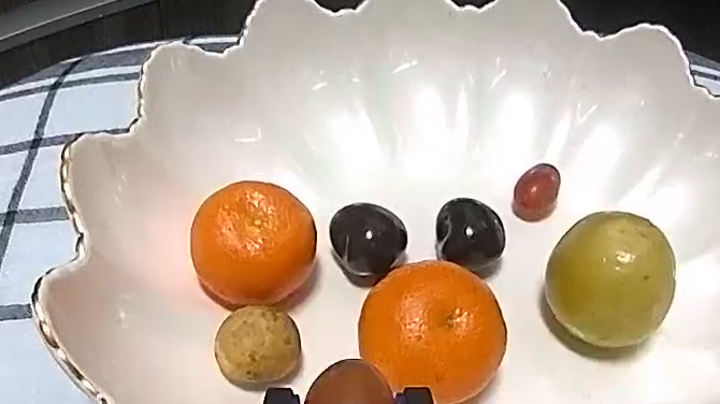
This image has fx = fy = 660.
After a horizontal flip of the image, would the green round fruit seen at 610,275 sit on the left side of the small brown fruit seen at 257,342? yes
Suppose the frame gets spun around a half turn. Would the small red grape seen at 536,190 then be to the left or right of the small brown fruit seen at 257,342? left
Placing a thin print of this photo face up on a lightbox and looking down, which side would the green round fruit seen at 610,275 appear on: right or left? right
